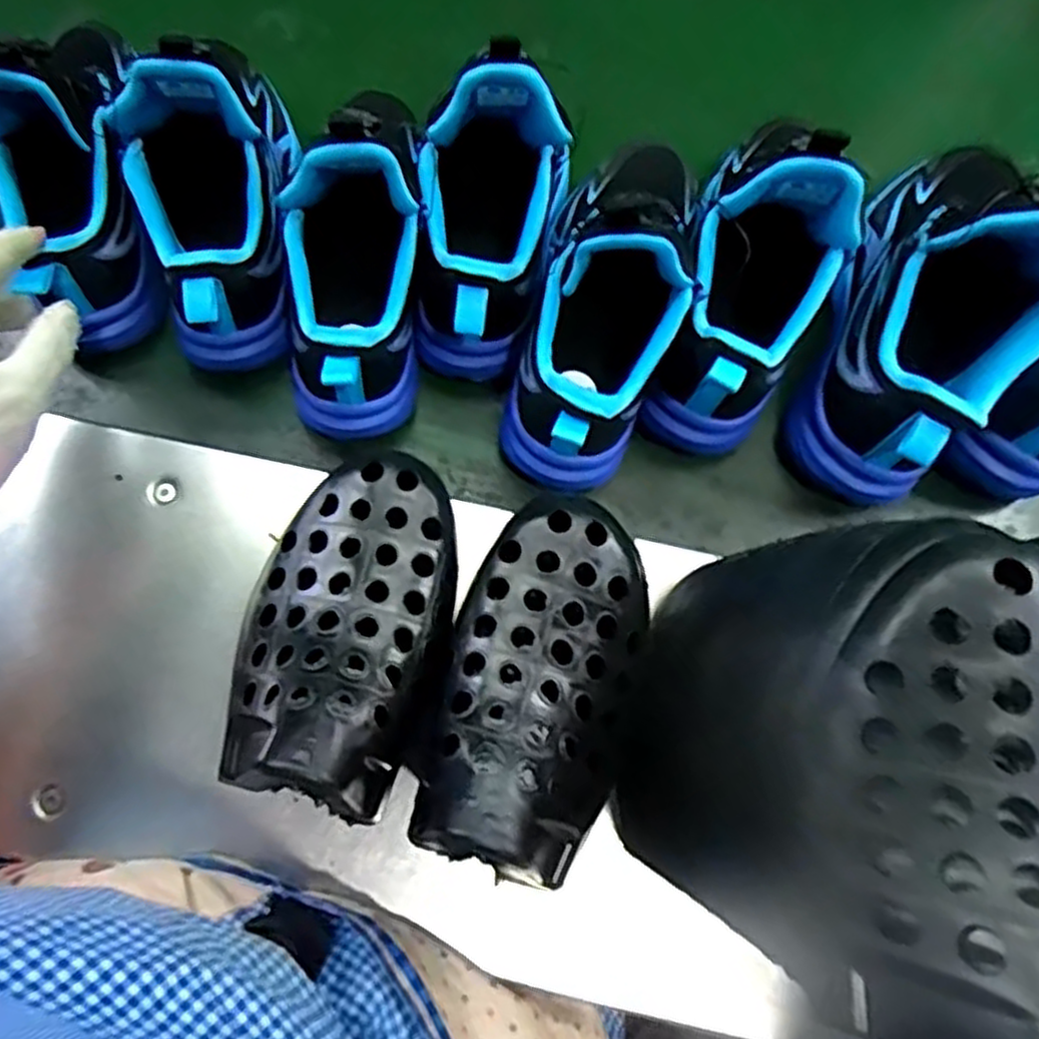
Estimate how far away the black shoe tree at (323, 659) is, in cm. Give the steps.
Edge pixels: (403, 453), (290, 791)
Real span across the view ≈ 13.9 cm
Apparent span = √((403 − 290)² + (791 − 453)²) = 356 px
Focal length ≈ 790 px
Depth = focal length × real span / apparent span = 790 × 13.9 / 356 = 30.8 cm
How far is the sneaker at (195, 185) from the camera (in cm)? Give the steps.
Edge pixels: (171, 38), (278, 361)
Real span across the view ≈ 19.4 cm
Apparent span = √((278 − 171)² + (361 − 38)²) = 340 px
Depth = focal length × real span / apparent span = 790 × 19.4 / 340 = 45.1 cm
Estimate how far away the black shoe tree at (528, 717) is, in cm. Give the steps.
Edge pixels: (599, 506), (480, 861)
Real span across the view ≈ 14.1 cm
Apparent span = √((599 − 480)² + (861 − 506)²) = 374 px
Depth = focal length × real span / apparent span = 790 × 14.1 / 374 = 29.8 cm
